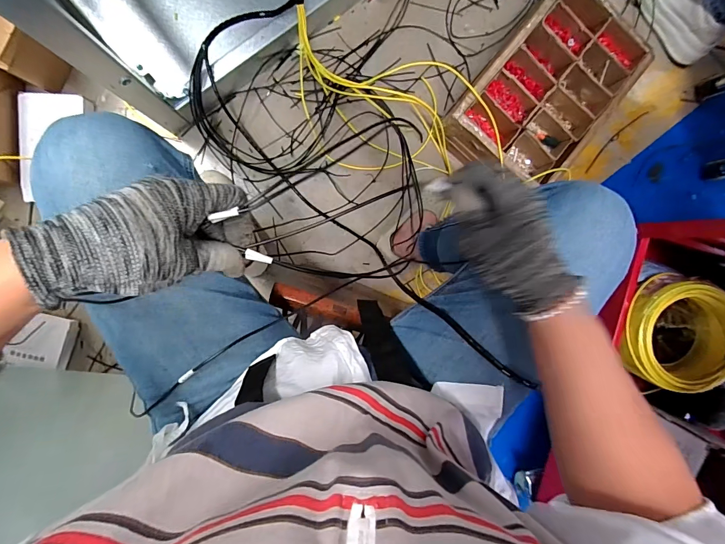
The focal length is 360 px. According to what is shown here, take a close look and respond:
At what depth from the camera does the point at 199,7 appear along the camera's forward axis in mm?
697

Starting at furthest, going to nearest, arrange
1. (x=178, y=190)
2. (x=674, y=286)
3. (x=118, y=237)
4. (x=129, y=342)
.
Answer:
1. (x=674, y=286)
2. (x=129, y=342)
3. (x=178, y=190)
4. (x=118, y=237)

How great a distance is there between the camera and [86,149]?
0.304 metres

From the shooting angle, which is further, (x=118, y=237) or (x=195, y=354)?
(x=195, y=354)

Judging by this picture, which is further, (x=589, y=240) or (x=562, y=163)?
(x=562, y=163)

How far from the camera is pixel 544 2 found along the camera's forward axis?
672mm

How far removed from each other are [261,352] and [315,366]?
0.292ft

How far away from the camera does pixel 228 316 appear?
39.2cm

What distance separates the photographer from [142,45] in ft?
2.311

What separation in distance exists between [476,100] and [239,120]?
465 millimetres

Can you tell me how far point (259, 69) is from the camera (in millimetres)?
724

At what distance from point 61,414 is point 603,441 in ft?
2.968

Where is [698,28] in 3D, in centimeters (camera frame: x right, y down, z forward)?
(70.3, -50.9, 72.2)

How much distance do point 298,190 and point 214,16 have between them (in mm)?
369

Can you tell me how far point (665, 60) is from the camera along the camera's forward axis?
0.794 metres

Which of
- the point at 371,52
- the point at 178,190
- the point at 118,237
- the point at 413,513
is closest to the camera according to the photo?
the point at 413,513

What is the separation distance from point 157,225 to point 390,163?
2.026 feet

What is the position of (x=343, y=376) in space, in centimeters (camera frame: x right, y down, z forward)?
(-1.8, 9.9, 35.0)

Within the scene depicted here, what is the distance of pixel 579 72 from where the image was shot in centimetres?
70.9

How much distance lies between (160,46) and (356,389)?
0.775 meters

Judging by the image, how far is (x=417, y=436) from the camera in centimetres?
31.1

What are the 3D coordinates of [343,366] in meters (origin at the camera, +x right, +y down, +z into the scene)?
(-0.017, 0.091, 0.356)

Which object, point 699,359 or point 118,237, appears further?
point 699,359
